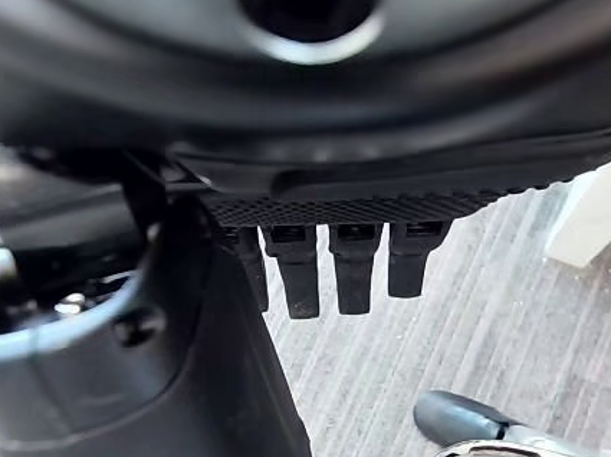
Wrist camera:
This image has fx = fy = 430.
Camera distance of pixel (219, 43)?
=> approx. 1.8 inches
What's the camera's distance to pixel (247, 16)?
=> approx. 1.7 inches
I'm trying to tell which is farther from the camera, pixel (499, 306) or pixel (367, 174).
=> pixel (499, 306)
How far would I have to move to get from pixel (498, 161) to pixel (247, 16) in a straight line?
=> approx. 1.5 inches
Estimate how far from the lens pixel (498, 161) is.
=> approx. 2.3 inches
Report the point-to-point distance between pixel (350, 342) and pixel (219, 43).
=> approx. 23.6 inches
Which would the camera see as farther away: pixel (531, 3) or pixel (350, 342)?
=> pixel (350, 342)
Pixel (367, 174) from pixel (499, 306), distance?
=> approx. 22.4 inches
